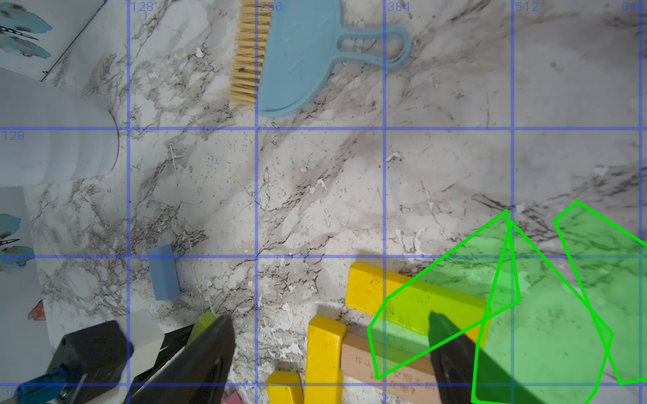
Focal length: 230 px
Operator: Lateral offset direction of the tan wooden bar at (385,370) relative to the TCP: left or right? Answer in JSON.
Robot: {"result": "right"}
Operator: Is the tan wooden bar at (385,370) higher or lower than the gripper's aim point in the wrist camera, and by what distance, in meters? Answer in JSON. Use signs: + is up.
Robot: {"up_m": -0.092}
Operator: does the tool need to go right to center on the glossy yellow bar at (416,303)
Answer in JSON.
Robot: {"result": true}
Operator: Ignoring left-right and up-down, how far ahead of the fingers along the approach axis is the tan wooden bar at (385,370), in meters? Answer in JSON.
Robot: {"result_m": 0.035}
